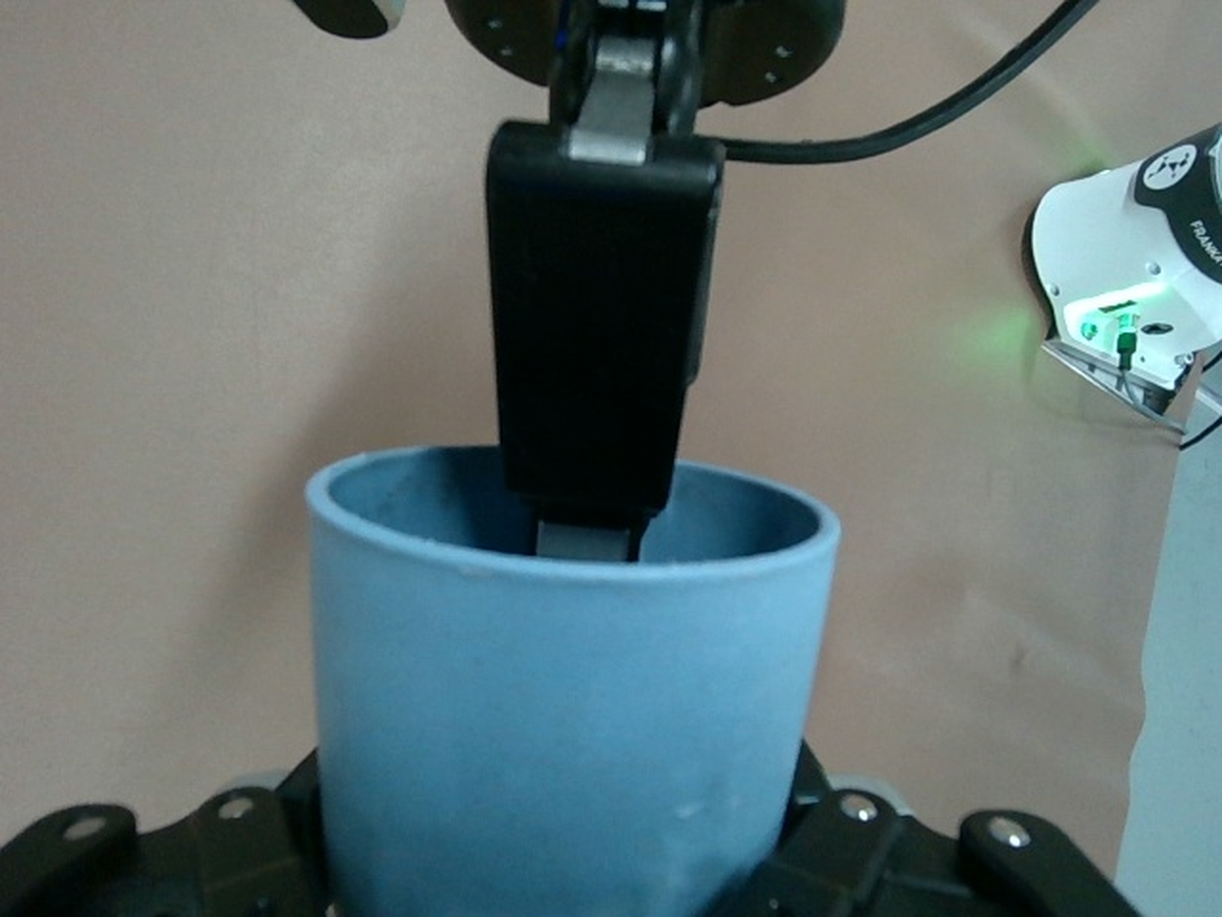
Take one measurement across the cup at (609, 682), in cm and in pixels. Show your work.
Actual span ≈ 6.6 cm
Edge pixels: (316, 682), (812, 682)
Span in pixels = 812 − 316 = 496 px
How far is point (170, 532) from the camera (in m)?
0.38
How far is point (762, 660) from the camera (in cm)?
9.0
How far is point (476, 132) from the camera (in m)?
0.47
